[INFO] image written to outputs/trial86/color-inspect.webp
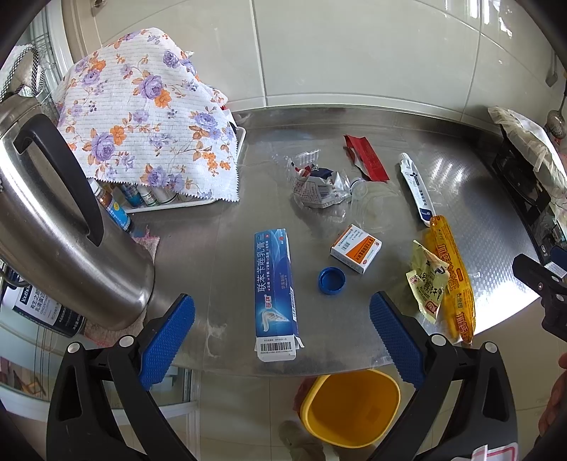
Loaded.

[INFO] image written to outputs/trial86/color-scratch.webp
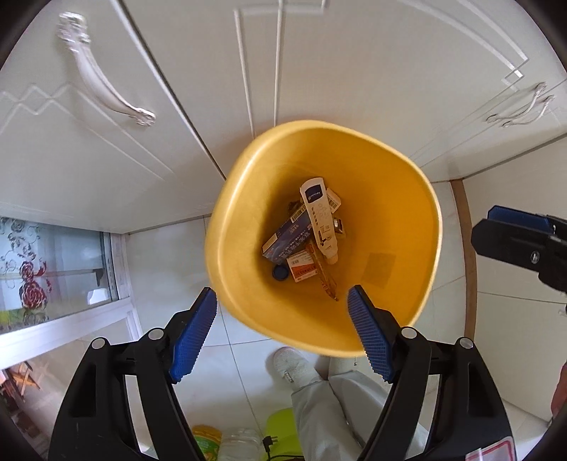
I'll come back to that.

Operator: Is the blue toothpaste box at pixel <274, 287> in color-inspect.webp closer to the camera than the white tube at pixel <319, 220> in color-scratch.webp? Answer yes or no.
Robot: Yes.
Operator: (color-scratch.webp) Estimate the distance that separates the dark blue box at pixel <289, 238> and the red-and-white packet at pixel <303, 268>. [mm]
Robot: About 66 millimetres.
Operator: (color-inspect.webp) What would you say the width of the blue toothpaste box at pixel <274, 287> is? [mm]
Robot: About 42 millimetres.
